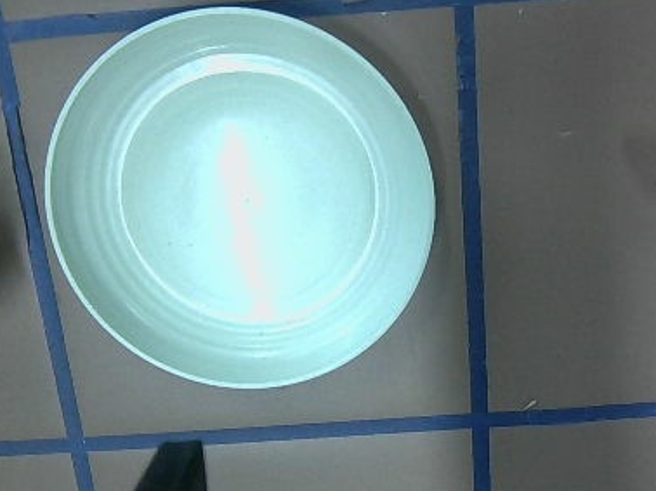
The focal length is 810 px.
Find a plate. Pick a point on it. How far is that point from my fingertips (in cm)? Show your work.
Where the fingertips would meet: at (449, 454), depth ≈ 15.9 cm
Plate: at (240, 186), depth ≈ 42.6 cm
Forward = object depth − fingertip depth = 42.6 − 15.9 = 26.7 cm
Right of the fingertips ≈ -9.0 cm
Down from the fingertips ≈ -7.6 cm
Total distance = √(forward² + right² + down²) = √(26.7² + (-9.0)² + (-7.6)²) = 29.2 cm
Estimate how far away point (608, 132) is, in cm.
42.4
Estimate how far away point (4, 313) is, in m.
0.455
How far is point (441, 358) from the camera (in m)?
0.462
